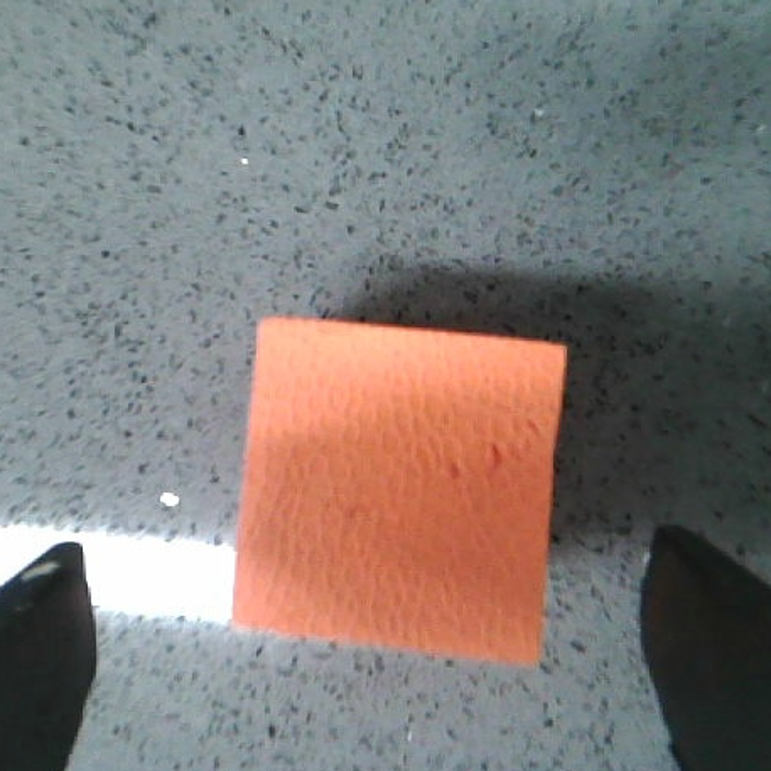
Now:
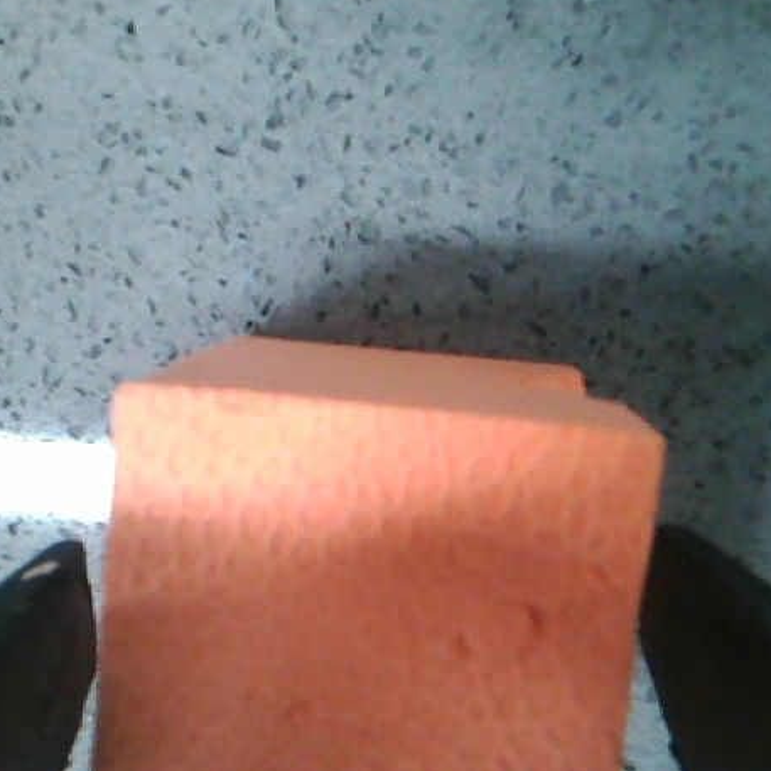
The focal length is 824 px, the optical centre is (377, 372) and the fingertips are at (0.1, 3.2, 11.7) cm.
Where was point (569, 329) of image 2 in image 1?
[531, 329]
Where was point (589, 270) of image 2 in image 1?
[543, 289]
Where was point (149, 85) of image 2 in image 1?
[252, 167]
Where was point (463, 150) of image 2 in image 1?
[458, 210]
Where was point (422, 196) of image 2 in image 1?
[431, 239]
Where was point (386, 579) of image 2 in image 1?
[410, 431]
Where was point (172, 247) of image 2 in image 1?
[263, 272]
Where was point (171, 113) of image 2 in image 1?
[266, 185]
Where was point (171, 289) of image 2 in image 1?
[261, 301]
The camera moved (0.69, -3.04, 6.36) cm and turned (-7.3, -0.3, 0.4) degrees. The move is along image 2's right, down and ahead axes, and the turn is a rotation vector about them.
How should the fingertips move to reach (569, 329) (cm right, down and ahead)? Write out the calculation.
Same point in image 1: (531, 329)
Lens distortion: small
With the camera's turn undone = (531, 329) rotated by (7.3, 0.3, -0.4) degrees = (537, 221)
Shift in y = 221 - 329 = -108 px
Pixels from centre = 221 - 372 = -151 px
Depth = (focal length * move down - pixels from centre * move ahead) / shift = (824 * (-3.04) - (-151) * 6.36) / (-108) = (-2504.96 - (-960.36)) / (-108) = -1544.6 / (-108) = 14.3 cm
Right of the camera = (x - centre x) * depth / focal length = (569 - 377) * 14.3 / 824 = 3.3 cm
Down from the camera = (y - centre y) * depth / focal length = (329 - 372) * 14.3 / 824 = -0.7 cm
Offset = (right, down, depth) - fingertips = (3.3, -0.7, 14.3) - (0.1, 3.2, 11.7) = (3.2, -3.9, 2.6) cm
Is that point where the fingertips would close? no
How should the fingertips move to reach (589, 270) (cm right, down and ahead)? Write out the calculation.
Same point in image 1: (543, 289)
Lens distortion: small
With the camera's turn undone = (543, 289) rotated by (7.3, 0.3, -0.4) degrees = (550, 180)
Shift in y = 180 - 270 = -90 px
Pixels from centre = 180 - 372 = -192 px
Depth = (focal length * move down - pixels from centre * move ahead) / shift = (824 * (-3.04) - (-192) * 6.36) / (-90) = (-2504.96 - (-1221.12)) / (-90) = -1283.84 / (-90) = 14.3 cm
Right of the camera = (x - centre x) * depth / focal length = (589 - 377) * 14.3 / 824 = 3.7 cm
Down from the camera = (y - centre y) * depth / focal length = (270 - 372) * 14.3 / 824 = -1.8 cm
Offset = (right, down, depth) - fingertips = (3.7, -1.8, 14.3) - (0.1, 3.2, 11.7) = (3.6, -5.0, 2.6) cm
Is that point where the fingertips would close? no
